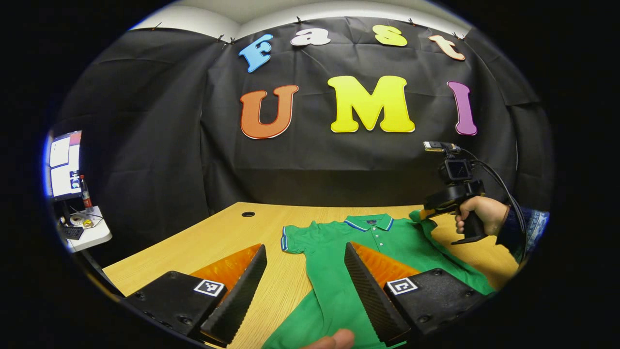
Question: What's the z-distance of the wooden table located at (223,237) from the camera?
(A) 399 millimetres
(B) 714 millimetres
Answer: A

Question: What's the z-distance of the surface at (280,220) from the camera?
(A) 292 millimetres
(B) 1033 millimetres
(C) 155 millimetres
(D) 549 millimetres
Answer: D

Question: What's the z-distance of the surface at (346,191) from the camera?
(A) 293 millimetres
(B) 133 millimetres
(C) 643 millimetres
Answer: C

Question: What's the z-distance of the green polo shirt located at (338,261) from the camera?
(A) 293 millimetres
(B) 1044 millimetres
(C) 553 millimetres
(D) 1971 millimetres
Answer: A

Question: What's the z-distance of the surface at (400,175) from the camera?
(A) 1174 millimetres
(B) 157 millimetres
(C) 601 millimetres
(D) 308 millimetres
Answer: C

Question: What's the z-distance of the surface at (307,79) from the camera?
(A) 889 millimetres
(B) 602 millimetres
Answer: B

